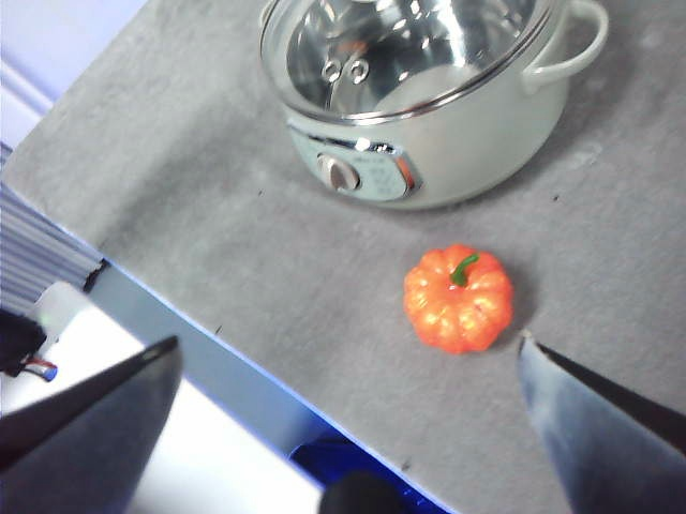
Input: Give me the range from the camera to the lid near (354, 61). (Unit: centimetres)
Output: Approx. 49.0 cm
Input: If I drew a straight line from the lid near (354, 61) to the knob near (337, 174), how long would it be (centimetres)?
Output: Approx. 16.9 cm
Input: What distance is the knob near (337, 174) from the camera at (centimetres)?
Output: Approx. 38.4 cm
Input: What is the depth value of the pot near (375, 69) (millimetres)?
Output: Approx. 500 mm
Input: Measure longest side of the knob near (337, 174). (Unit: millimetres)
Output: Approx. 37 mm
